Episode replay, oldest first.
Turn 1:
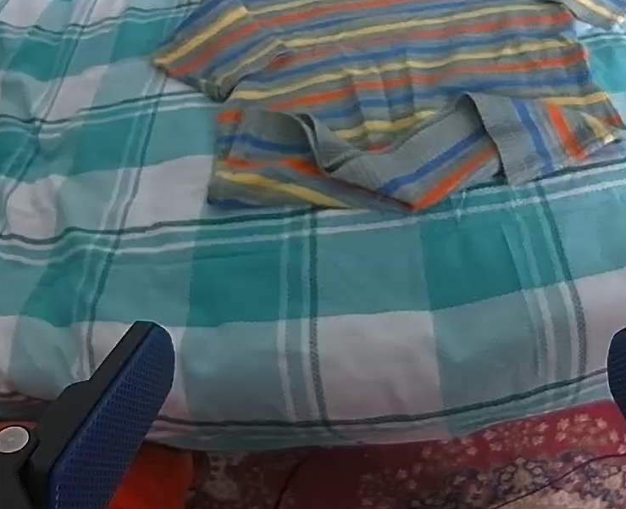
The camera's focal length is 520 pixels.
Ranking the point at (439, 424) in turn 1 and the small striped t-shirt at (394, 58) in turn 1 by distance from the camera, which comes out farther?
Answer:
the small striped t-shirt at (394, 58) in turn 1
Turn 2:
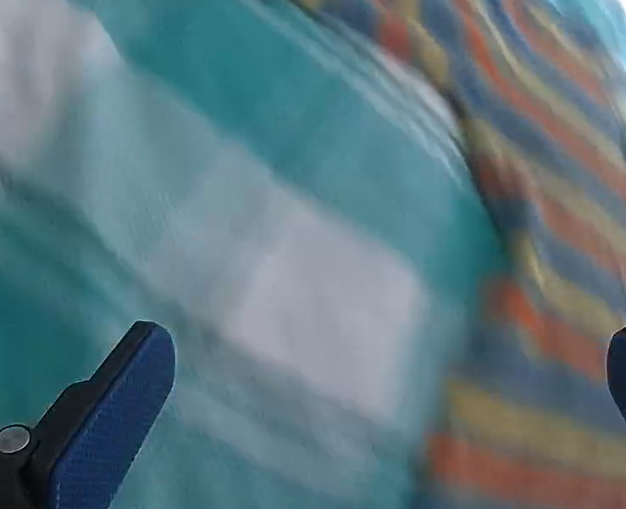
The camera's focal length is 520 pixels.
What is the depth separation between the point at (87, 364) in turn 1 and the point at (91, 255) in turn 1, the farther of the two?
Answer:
0.057 m
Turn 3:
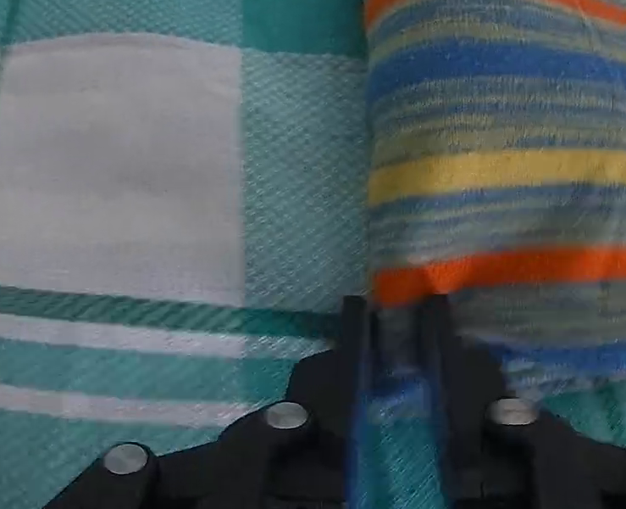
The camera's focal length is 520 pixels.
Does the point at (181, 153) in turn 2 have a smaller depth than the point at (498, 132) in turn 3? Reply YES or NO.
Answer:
NO
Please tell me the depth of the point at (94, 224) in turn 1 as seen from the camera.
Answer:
0.450 m
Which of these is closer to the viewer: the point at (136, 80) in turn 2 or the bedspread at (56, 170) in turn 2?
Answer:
the bedspread at (56, 170) in turn 2
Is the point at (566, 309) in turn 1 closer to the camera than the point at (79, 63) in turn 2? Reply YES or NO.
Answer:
NO
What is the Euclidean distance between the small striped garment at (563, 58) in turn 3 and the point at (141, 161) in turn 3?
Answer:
0.119 m
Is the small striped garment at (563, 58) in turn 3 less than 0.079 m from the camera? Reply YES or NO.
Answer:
NO
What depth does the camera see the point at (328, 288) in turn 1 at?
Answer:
0.367 m
